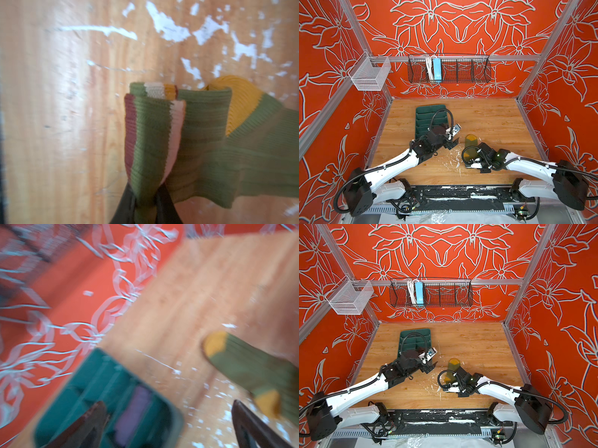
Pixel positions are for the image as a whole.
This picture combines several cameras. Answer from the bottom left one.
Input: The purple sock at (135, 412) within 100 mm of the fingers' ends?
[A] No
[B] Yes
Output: [A] No
